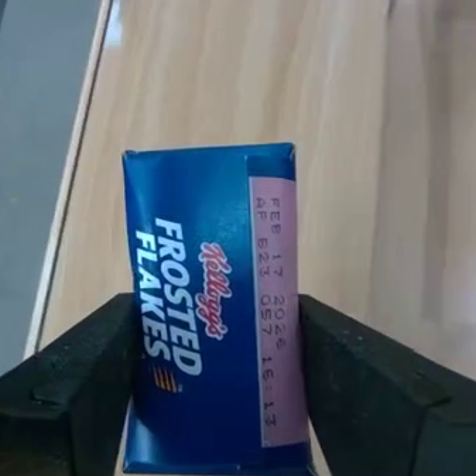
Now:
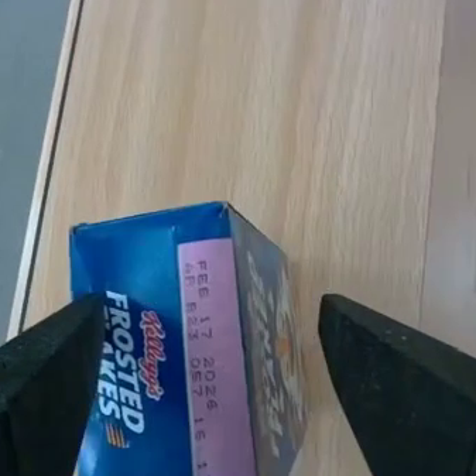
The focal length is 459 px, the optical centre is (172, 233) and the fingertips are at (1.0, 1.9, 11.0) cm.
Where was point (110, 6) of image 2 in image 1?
[118, 82]
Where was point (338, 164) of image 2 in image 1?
[302, 209]
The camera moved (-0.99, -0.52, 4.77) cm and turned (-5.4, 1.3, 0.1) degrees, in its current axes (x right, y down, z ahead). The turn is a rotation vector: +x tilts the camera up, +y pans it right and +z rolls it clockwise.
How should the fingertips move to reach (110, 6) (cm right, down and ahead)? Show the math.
Match in image 1: (118, 82)
Lens distortion: small, but the point shifts too little to triangulate reliably
Estimated depth ~ 26.8 cm
Right of the camera = (x - centre x) * depth / focal length = (110 - 172) * 26.8 / 459 = -3.6 cm
Down from the camera = (y - centre y) * depth / focal length = (6 - 233) * 26.8 / 459 = -13.3 cm
From the fingertips = (right, down, depth) - fingertips = (-3.6, -13.3, 26.8) - (1.0, 1.9, 11.0) = (-4.6, -15.2, 15.8) cm
Would closing now pinch that exact spot? no
